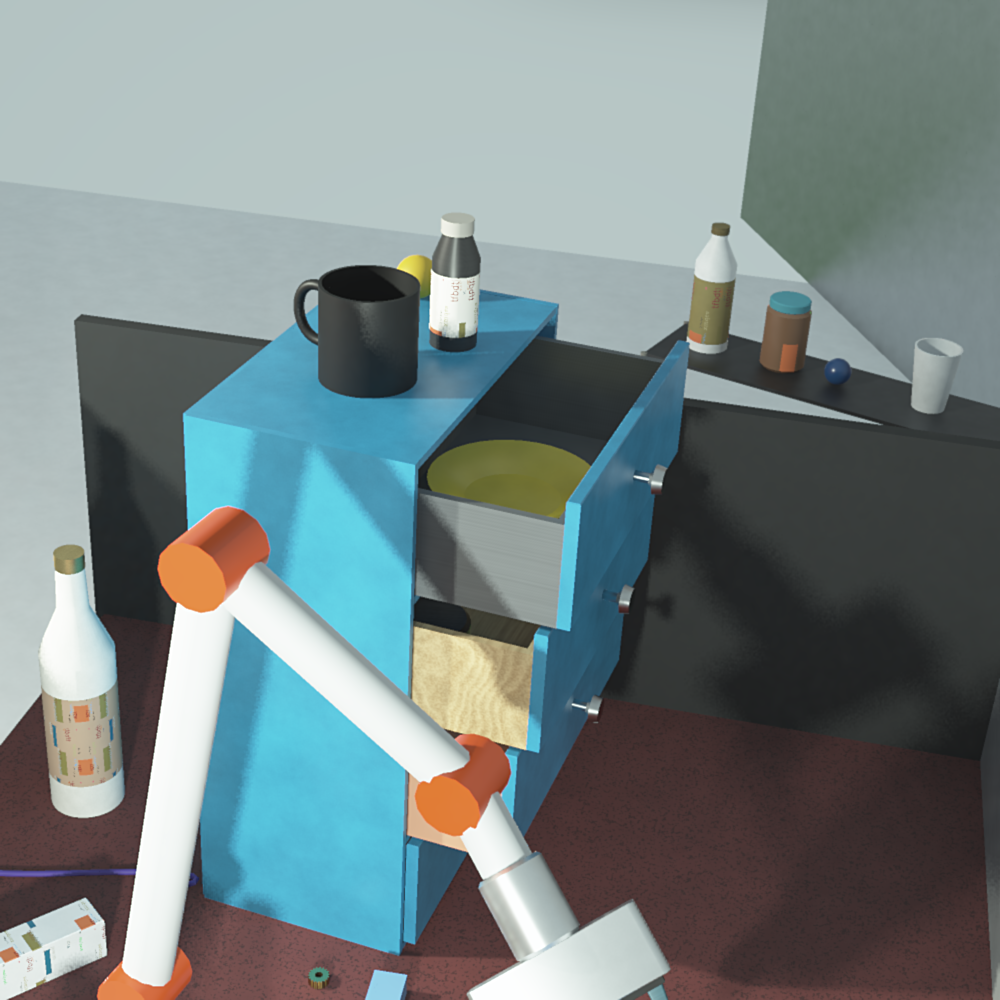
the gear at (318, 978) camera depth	1.59 m.
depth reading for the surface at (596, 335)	5.28 m.
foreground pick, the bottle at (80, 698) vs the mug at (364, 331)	The mug.
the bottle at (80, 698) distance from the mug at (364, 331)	0.53 m.
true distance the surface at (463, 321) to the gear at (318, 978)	0.63 m.
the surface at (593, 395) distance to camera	1.70 m.
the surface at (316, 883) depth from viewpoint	1.63 m.
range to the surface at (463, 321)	1.57 m.
